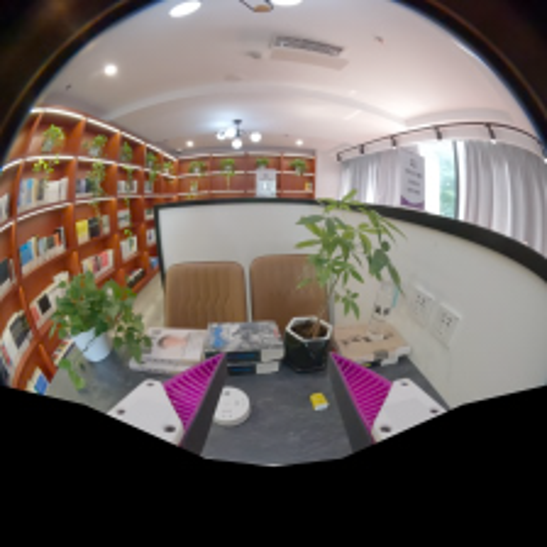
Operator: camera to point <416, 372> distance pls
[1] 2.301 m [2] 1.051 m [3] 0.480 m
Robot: [3]
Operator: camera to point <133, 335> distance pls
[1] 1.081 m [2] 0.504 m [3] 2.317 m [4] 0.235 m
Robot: [2]
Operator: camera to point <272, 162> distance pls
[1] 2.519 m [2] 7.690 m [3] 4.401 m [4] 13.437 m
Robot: [3]
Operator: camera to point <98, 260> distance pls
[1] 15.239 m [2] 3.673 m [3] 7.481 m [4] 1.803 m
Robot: [4]
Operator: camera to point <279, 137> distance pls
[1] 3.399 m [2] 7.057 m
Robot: [1]
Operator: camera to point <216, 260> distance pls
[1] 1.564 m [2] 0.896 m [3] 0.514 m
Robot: [1]
